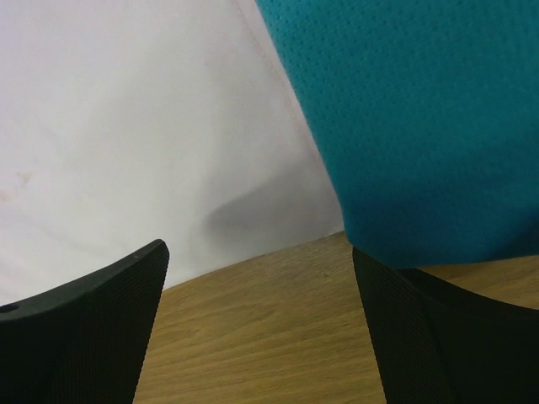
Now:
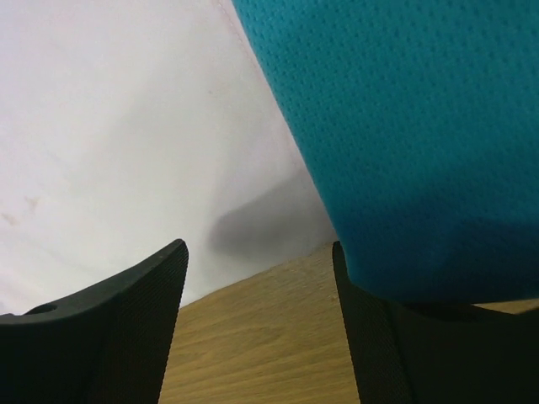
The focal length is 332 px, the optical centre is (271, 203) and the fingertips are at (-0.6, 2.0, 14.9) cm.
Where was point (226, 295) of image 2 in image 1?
[221, 272]
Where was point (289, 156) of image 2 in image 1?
[294, 139]
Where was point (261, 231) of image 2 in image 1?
[258, 214]
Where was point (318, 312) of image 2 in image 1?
[311, 289]
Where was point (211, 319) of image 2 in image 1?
[205, 296]
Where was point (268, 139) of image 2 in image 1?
[271, 121]
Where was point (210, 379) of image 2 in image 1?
[202, 356]
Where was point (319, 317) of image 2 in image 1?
[312, 294]
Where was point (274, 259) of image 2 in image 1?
[271, 243]
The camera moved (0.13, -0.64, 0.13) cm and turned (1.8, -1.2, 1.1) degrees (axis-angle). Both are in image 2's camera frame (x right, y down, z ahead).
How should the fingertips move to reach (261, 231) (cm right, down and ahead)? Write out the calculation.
Same point in image 1: (258, 214)
Lens distortion: too large to triangulate
Depth ≈ 16.3 cm
Right of the camera = (x − centre x) × depth / focal length = (261 − 271) × 16.3 / 332 = -0.5 cm
Down from the camera = (y − centre y) × depth / focal length = (231 − 203) × 16.3 / 332 = 1.4 cm
From the fingertips = (right, down, depth) − fingertips = (-0.5, 1.4, 16.3) − (-0.6, 2.0, 14.9) = (0.1, -0.6, 1.4) cm
Between the fingers? maybe
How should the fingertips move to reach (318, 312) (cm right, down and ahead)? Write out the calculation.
Same point in image 1: (311, 289)
Lens distortion: small, but there's too little parallax to triangulate reliably
Depth ≈ 16.8 cm
Right of the camera = (x − centre x) × depth / focal length = (318 − 271) × 16.8 / 332 = 2.4 cm
Down from the camera = (y − centre y) × depth / focal length = (312 − 203) × 16.8 / 332 = 5.5 cm
From the fingertips = (right, down, depth) − fingertips = (2.4, 5.5, 16.8) − (-0.6, 2.0, 14.9) = (3.0, 3.5, 1.9) cm
Between the fingers? no
